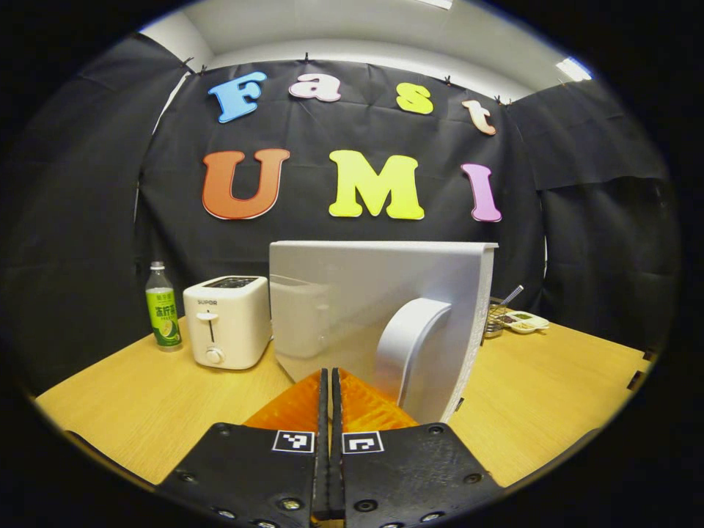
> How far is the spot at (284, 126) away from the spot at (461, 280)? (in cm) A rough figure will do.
approx. 92 cm
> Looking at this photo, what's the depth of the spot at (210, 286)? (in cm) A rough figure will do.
approx. 37 cm
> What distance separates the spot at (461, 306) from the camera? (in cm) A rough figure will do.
approx. 12 cm
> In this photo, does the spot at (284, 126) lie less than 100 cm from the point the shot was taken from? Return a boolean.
true
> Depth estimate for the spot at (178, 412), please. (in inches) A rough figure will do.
approx. 7 in
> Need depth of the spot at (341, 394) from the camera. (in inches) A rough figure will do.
approx. 4 in
